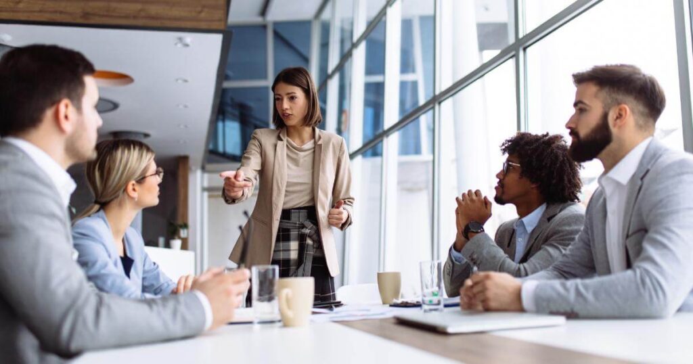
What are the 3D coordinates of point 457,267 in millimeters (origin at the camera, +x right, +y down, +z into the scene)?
(396, 305, 2207)

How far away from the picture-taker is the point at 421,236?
606 cm

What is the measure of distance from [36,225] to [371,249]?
6504 millimetres

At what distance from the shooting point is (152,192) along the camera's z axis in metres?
1.92

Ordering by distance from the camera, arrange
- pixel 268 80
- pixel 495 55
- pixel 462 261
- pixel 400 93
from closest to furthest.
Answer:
pixel 462 261, pixel 495 55, pixel 400 93, pixel 268 80

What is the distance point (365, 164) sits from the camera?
7676 millimetres

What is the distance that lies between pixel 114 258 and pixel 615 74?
1385 mm

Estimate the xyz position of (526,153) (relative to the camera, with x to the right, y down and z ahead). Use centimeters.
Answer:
(70, -11, 240)

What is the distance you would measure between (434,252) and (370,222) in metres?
2.36

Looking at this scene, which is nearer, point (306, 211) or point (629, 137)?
point (629, 137)

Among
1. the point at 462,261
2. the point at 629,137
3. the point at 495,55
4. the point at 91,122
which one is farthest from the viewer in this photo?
the point at 495,55

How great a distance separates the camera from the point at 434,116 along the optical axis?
5148 millimetres

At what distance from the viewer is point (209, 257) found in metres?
11.6

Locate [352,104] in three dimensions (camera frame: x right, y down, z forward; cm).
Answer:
(7, -101, 805)

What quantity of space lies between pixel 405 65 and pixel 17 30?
3.83m

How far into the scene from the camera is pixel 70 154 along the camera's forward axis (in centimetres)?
122

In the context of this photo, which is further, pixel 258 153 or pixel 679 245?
pixel 258 153

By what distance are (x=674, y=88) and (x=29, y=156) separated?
239 centimetres

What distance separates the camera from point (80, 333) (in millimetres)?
944

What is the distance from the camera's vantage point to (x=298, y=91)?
2.69 m

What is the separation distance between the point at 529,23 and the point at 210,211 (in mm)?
8958

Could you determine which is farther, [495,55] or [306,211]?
[495,55]

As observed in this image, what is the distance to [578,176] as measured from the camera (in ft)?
7.61
